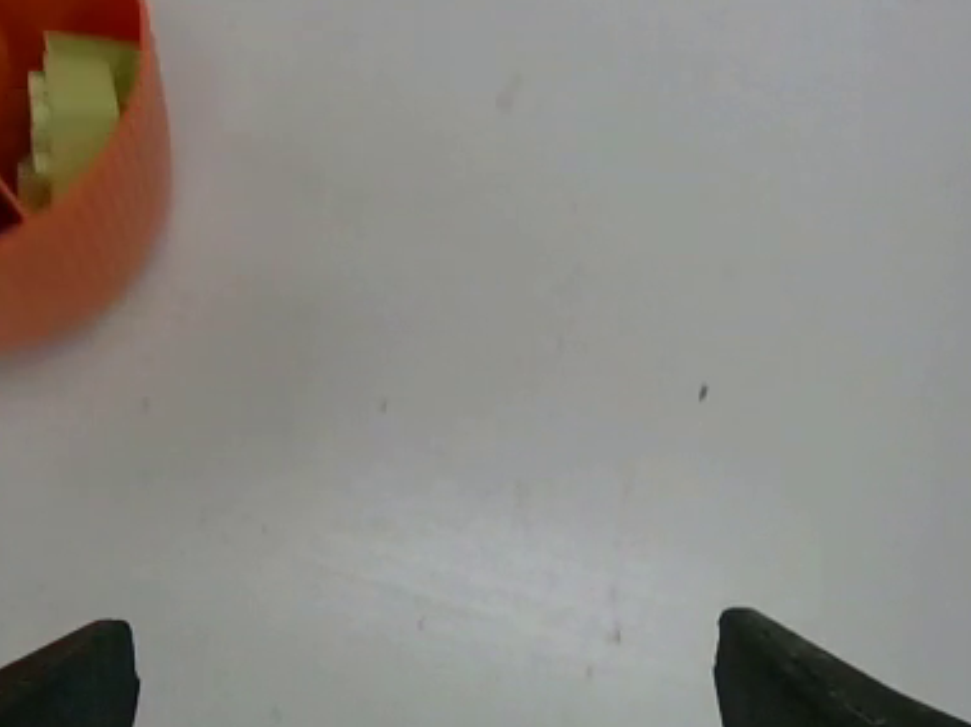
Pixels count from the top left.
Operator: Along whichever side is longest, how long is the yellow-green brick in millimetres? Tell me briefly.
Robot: 46 millimeters.
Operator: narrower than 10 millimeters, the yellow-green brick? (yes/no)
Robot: No.
